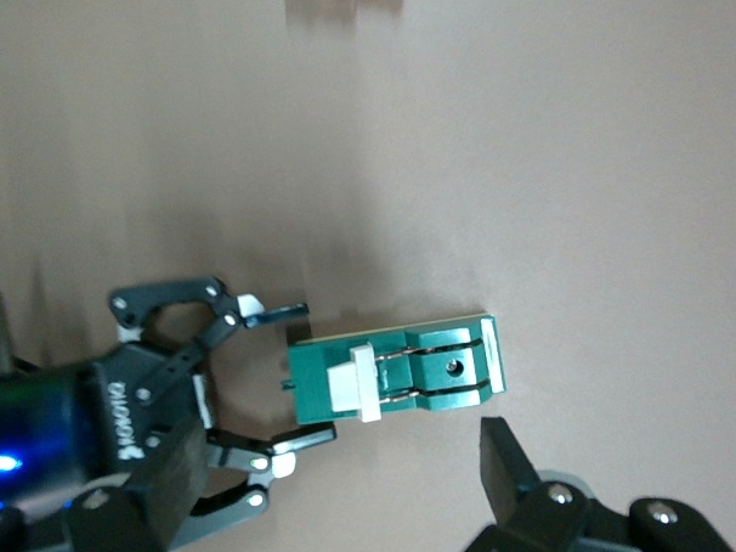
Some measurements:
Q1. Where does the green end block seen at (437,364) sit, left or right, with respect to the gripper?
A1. Right, judging by the image.

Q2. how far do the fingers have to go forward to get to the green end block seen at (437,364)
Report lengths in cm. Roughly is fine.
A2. 8 centimetres from the fingertips.

